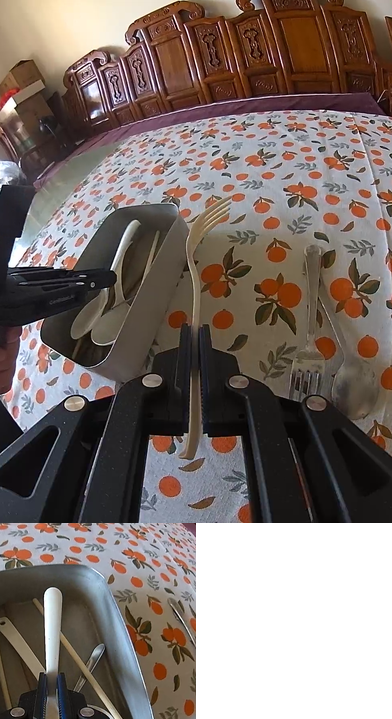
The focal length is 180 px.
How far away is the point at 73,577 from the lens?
0.179 meters

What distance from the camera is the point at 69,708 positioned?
0.259 feet

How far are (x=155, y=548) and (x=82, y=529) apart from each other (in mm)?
164

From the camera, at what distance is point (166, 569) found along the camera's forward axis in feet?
1.053

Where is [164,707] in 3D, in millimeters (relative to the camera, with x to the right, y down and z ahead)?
(83, 95, 176)

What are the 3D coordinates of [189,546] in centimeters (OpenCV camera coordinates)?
(29.9, -22.9, 45.8)

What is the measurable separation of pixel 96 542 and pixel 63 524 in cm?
8.3

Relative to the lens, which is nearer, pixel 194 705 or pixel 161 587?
pixel 194 705

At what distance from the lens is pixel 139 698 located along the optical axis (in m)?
0.128

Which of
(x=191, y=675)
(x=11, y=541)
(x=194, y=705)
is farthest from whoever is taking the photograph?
(x=11, y=541)

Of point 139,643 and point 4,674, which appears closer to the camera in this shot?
point 4,674

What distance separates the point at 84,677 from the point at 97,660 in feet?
0.073

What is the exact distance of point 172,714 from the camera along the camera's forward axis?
175mm

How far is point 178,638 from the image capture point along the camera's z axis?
0.772 ft

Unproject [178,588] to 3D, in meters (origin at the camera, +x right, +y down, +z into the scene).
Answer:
(0.154, -0.061, 0.300)

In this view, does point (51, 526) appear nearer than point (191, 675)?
No

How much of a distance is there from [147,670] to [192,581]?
0.253 m

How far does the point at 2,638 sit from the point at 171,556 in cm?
38.3

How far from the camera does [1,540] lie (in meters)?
0.244

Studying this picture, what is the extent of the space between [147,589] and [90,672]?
166mm

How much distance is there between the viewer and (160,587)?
0.925 ft

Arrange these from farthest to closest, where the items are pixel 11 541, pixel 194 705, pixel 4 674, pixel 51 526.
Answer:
1. pixel 51 526
2. pixel 11 541
3. pixel 194 705
4. pixel 4 674

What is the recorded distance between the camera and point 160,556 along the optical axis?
1.133 feet
